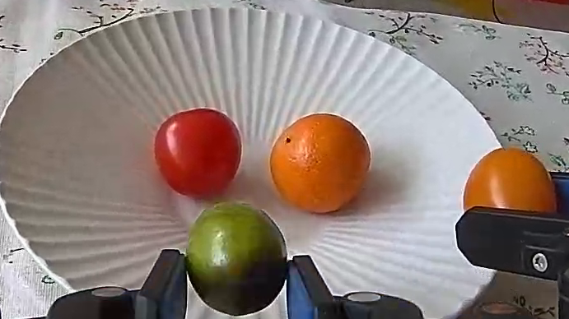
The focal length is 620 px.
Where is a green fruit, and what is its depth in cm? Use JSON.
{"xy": [237, 245], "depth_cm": 14.8}
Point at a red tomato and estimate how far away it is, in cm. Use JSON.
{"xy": [196, 145], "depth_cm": 25.0}
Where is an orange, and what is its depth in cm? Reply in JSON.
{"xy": [319, 159], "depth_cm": 24.2}
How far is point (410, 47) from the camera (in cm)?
39.6
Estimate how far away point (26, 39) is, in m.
0.35
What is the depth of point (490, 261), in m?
0.16
